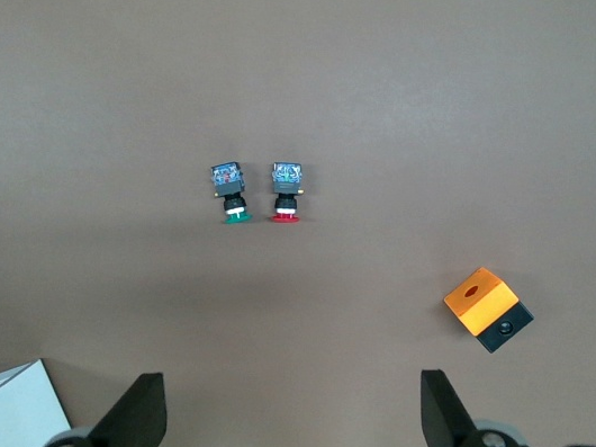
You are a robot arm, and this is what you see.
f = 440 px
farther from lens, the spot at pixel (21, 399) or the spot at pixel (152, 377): The spot at pixel (21, 399).
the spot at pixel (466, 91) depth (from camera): 55.7 cm.
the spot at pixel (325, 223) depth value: 59.9 cm.
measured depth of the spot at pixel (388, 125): 57.2 cm.
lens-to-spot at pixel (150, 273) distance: 62.8 cm.
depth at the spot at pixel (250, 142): 58.9 cm.
